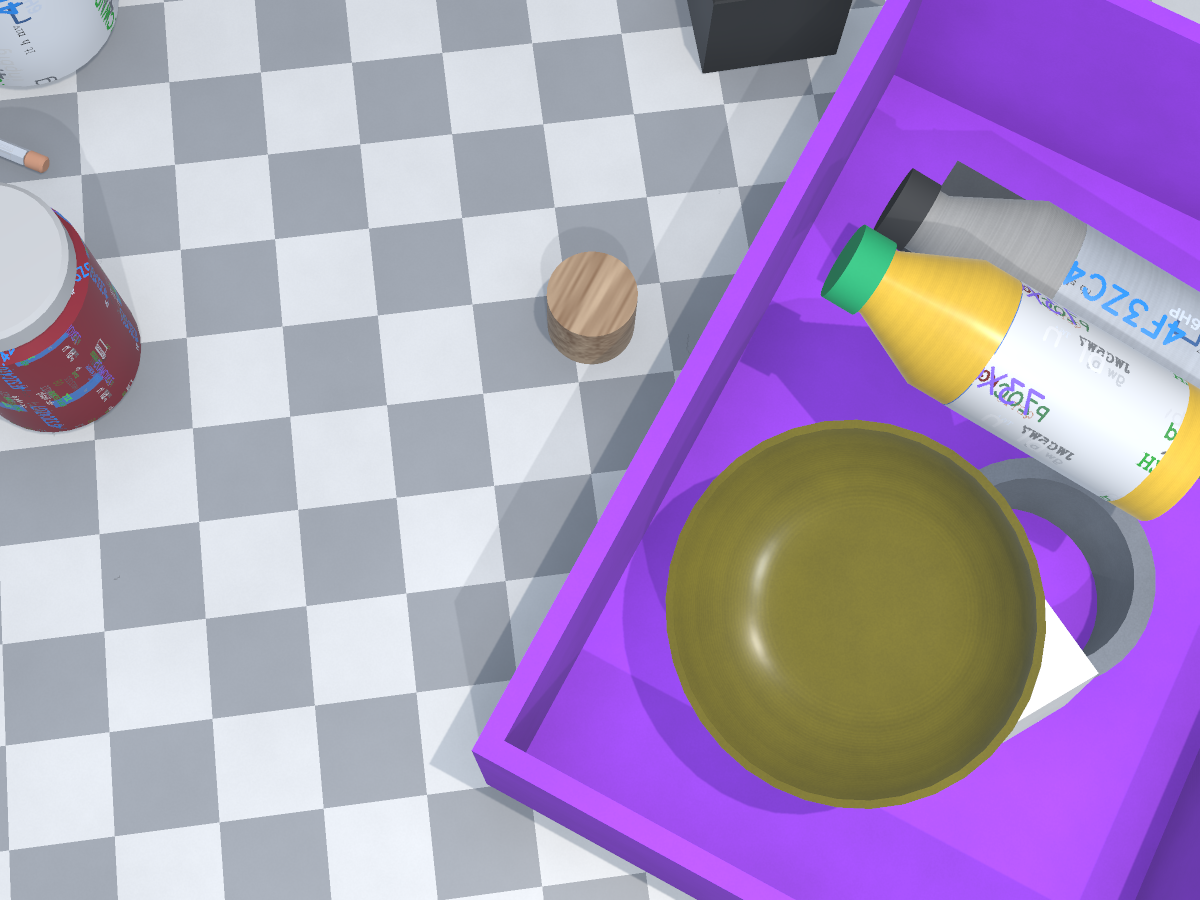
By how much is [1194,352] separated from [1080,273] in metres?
0.052

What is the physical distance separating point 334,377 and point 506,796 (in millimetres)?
196

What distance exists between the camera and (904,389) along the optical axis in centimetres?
73.5

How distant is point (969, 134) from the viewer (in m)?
0.771

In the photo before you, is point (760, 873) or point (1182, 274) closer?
point (760, 873)

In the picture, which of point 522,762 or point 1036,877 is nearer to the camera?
point 522,762

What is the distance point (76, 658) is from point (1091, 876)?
42.4cm

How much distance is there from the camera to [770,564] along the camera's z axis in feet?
2.071

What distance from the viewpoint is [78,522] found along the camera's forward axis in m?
0.713

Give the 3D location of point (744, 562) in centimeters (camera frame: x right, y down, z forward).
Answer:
(5.4, 4.2, 63.1)

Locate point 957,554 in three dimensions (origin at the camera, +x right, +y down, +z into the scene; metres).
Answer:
(0.129, 0.038, 0.604)

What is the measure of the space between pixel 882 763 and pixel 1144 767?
0.151m

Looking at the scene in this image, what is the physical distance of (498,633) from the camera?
27.70 inches

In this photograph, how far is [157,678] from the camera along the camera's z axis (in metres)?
0.695

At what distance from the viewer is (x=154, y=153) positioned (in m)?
0.763

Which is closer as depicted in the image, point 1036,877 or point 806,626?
point 806,626

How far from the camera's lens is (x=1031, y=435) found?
1.968 ft

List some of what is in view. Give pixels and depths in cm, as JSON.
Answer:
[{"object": "bowl", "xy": [855, 614], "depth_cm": 62.0}, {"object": "bottle", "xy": [1027, 370], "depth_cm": 58.7}]
